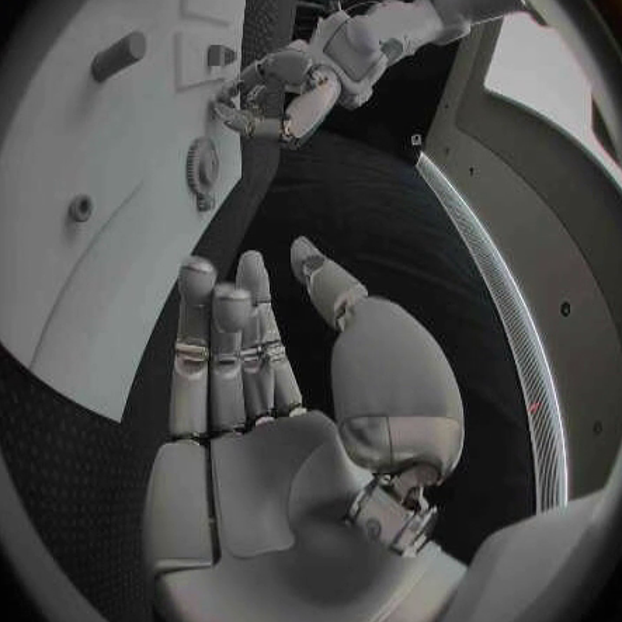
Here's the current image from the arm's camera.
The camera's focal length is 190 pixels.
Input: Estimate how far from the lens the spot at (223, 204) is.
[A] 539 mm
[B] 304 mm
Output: [B]
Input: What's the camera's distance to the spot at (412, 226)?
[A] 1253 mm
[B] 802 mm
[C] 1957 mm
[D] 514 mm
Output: [A]
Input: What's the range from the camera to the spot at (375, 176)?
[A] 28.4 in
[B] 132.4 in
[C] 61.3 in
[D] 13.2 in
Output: [C]
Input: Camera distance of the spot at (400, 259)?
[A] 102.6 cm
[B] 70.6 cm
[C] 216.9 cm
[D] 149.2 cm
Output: [A]
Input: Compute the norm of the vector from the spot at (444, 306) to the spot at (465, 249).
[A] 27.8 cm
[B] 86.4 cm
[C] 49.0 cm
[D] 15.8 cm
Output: [B]
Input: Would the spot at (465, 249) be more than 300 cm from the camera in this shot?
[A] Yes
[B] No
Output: [B]
